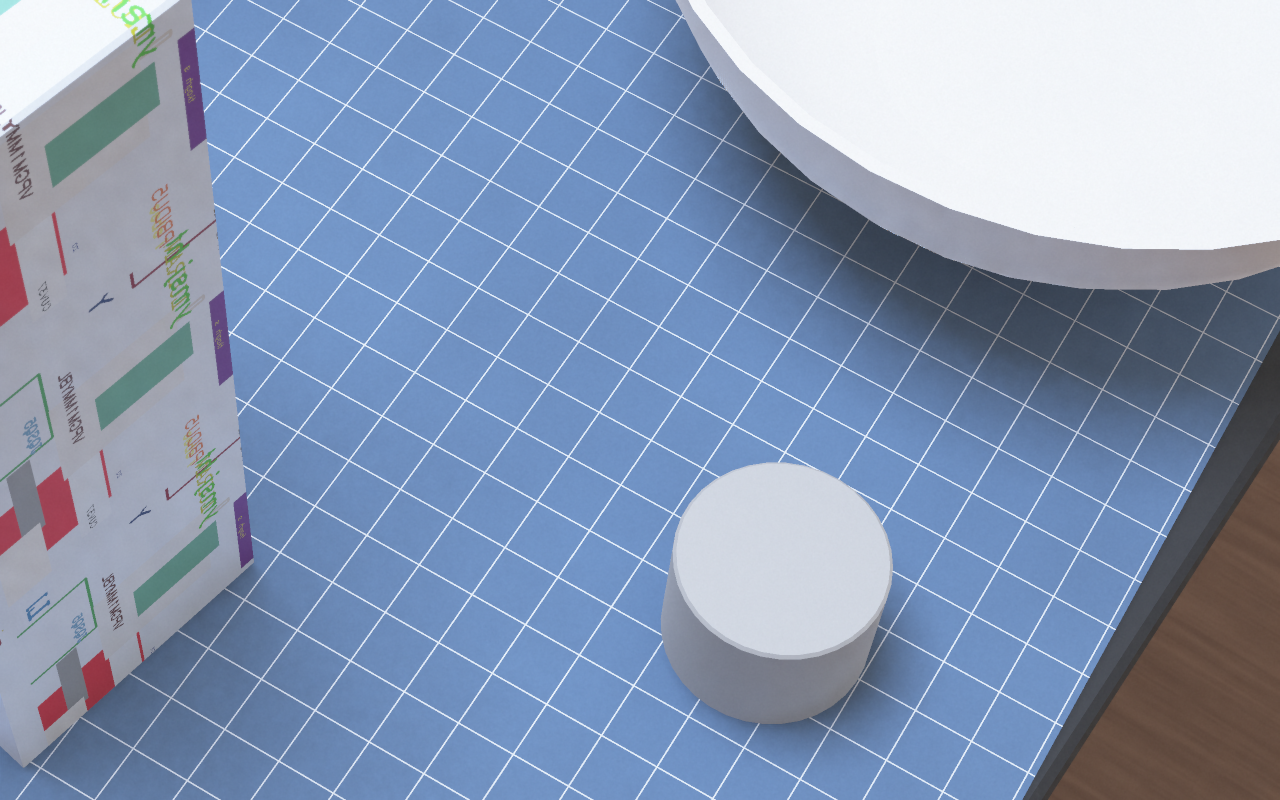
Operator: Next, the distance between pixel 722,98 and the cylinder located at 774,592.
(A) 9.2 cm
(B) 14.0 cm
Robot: B
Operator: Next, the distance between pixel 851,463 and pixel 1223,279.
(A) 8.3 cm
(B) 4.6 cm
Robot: A
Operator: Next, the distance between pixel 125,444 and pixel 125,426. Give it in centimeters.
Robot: 0.5 cm
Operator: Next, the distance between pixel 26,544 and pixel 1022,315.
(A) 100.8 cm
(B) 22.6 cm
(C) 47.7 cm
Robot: B
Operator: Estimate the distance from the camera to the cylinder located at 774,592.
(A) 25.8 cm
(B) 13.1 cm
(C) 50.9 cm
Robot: C
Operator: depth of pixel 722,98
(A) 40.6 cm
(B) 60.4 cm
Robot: B
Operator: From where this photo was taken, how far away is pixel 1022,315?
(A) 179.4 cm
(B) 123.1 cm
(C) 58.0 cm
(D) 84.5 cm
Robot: C
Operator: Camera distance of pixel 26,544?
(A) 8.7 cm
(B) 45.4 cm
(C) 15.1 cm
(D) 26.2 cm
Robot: B
